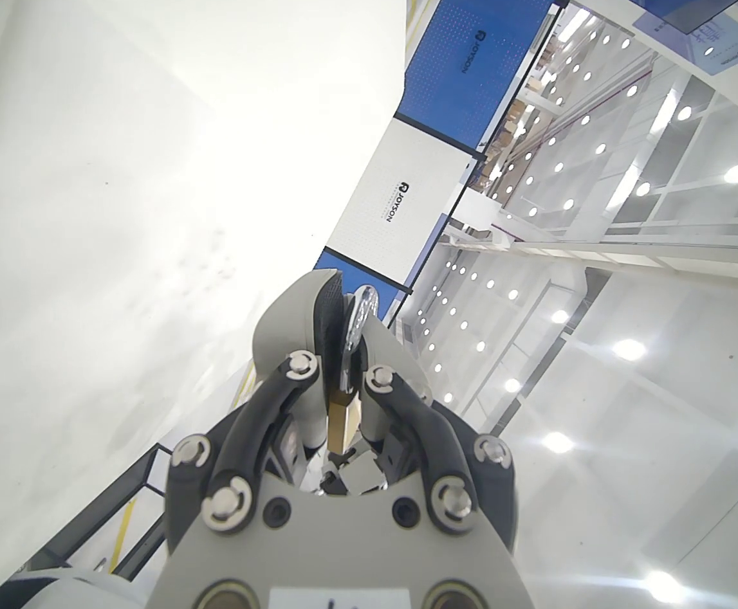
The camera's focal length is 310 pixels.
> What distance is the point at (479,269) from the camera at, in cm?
1199 centimeters
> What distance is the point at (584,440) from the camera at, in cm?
731 centimeters
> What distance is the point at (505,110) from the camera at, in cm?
270 centimeters
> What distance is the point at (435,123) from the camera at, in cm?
274 centimeters
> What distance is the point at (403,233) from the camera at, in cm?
300 centimeters
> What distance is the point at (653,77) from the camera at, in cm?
705 centimeters
